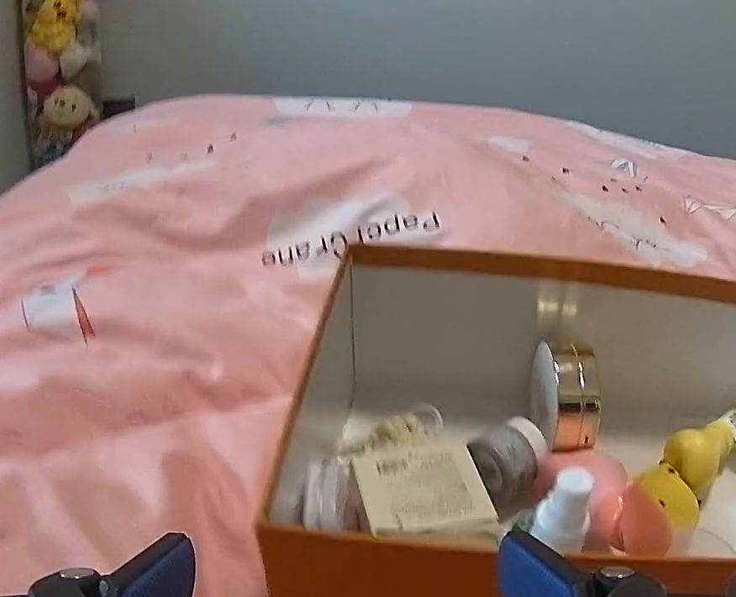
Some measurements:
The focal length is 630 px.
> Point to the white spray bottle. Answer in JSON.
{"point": [560, 510]}
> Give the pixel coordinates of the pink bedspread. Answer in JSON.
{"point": [7, 353]}
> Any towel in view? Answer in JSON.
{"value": false}
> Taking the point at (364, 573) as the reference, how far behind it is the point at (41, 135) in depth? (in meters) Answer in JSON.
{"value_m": 1.667}
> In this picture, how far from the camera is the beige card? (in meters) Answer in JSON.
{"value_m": 0.319}
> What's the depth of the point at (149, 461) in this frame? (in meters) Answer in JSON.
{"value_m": 0.294}
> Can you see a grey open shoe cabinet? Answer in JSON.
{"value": false}
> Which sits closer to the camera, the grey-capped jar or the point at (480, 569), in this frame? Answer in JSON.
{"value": "point at (480, 569)"}
